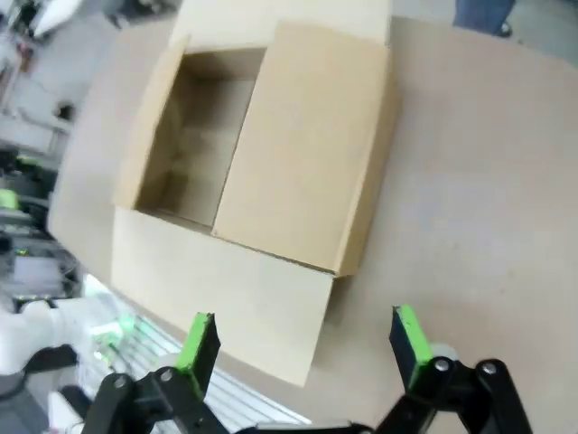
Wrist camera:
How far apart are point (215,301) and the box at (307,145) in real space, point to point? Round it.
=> About 20 cm.
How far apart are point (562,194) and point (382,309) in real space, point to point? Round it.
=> About 27 cm.
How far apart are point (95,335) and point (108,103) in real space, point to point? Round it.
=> About 55 cm.
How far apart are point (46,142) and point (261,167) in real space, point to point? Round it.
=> About 303 cm.
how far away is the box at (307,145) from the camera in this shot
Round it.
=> About 30 cm.
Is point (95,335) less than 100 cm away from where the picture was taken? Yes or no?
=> Yes.
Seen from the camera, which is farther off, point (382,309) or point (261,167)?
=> Point (382,309).
